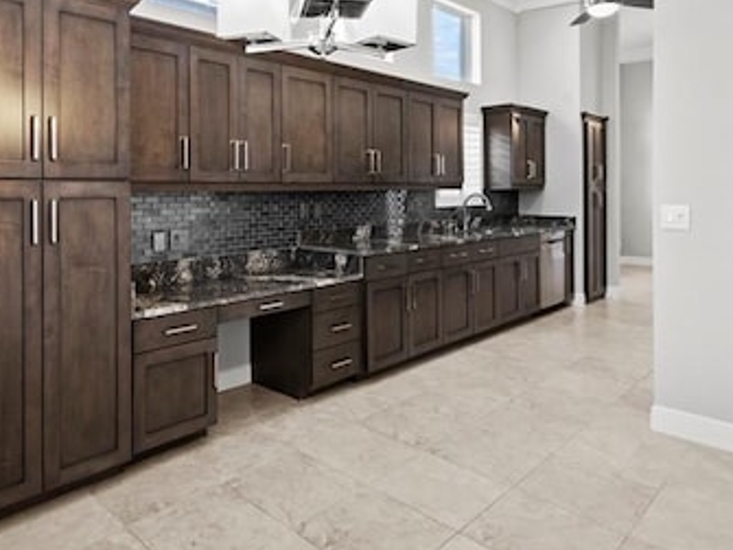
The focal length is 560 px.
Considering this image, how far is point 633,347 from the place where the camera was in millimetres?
5288

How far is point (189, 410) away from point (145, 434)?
27cm

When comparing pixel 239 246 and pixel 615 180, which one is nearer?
pixel 239 246

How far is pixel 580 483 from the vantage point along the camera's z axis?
2.94 m

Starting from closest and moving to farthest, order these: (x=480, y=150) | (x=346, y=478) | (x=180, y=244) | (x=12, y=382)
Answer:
(x=12, y=382)
(x=346, y=478)
(x=180, y=244)
(x=480, y=150)

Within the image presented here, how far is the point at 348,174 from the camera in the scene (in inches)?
171

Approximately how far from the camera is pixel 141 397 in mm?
2763

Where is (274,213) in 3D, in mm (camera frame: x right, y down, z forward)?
(-725, -484, 4198)

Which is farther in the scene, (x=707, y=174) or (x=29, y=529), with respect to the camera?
(x=707, y=174)

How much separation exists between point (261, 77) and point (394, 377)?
2371 mm

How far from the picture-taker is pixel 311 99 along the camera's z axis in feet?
12.9

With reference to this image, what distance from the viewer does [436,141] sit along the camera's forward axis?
17.4ft

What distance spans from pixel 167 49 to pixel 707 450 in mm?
3639

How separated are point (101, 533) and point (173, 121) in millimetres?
2046

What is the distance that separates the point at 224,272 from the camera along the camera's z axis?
382cm

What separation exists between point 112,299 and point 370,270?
199 centimetres

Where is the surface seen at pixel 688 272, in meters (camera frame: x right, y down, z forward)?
(1.73, -0.05, 3.35)

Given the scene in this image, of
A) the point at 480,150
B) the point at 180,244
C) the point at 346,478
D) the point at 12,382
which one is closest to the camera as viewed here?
the point at 12,382

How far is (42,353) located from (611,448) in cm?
290

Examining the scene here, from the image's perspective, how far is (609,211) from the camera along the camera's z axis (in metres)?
7.79

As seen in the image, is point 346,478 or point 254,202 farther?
point 254,202

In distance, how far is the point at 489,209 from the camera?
652cm

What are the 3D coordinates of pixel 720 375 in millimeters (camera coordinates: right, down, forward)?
(1837, 493, 3336)
